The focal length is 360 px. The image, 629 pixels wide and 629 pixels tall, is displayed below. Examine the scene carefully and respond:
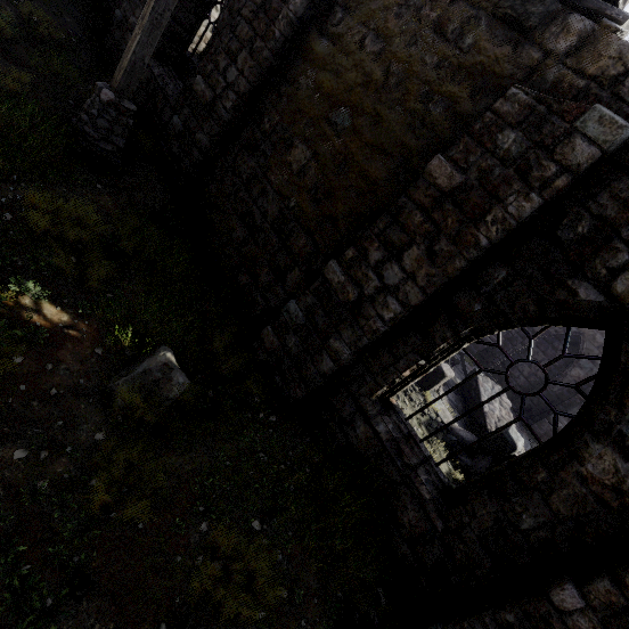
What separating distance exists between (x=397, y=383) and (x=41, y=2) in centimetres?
1203

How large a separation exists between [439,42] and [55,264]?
243 inches

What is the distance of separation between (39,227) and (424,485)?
6.22 meters

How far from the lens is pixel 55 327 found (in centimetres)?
459

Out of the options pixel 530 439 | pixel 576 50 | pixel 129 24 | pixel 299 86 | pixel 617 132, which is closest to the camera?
pixel 617 132

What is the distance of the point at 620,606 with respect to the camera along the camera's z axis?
3.59m

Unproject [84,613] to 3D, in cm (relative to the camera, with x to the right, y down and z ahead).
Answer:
(-196, 255, 306)

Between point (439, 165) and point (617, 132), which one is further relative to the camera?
point (439, 165)

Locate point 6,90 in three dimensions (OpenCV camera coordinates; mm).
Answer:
(-5621, -4077, 6466)

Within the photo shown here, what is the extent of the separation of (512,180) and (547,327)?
6.04 ft

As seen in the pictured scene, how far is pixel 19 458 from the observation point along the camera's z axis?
3.55 metres

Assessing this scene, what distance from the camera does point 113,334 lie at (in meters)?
5.13

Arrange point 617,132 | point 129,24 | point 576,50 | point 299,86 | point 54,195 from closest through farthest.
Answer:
point 617,132 < point 576,50 < point 54,195 < point 299,86 < point 129,24

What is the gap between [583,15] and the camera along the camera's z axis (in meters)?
4.36

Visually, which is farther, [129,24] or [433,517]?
[129,24]

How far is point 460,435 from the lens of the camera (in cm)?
945

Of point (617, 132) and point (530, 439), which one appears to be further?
point (530, 439)

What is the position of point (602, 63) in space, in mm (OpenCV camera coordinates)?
(3192, -2799, 4137)

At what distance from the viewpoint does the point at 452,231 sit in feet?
15.2

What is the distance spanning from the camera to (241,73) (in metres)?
6.90

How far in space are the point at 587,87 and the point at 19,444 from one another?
7.23 metres

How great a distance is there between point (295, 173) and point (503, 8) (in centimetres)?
355

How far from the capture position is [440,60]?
512cm
